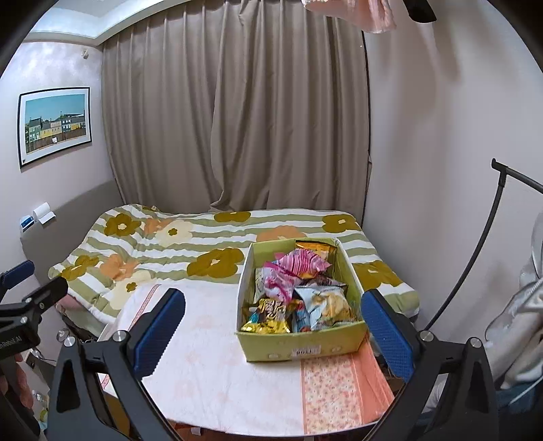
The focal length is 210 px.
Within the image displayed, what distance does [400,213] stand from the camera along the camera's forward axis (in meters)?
1.033

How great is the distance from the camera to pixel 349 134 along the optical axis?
4.423 ft

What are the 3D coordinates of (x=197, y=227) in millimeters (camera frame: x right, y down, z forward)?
(-510, -25, 1347)

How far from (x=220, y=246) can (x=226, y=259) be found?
0.143 meters

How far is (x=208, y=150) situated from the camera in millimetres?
1485

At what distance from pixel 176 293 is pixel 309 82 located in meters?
1.551

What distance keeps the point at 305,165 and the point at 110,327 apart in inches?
59.17

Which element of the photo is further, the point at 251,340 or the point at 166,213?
the point at 166,213

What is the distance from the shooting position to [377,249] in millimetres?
1341

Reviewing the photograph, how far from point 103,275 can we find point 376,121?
1.922 meters

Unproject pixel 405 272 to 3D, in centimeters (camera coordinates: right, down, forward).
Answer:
(73.4, 22.8, 96.5)

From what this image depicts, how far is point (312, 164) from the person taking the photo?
1.523 meters

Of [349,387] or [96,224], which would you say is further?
[96,224]

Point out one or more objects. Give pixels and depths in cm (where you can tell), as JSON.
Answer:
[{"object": "black stand", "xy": [475, 258]}, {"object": "pale blue chip bag", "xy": [328, 304], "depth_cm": 35.0}, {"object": "light green cardboard box", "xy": [302, 349], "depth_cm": 35.3}, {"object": "flowered striped quilt", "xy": [190, 244], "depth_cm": 118.4}]

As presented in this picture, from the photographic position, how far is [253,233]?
1.275 meters

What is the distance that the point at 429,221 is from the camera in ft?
2.504

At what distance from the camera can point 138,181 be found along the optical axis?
155.3 centimetres
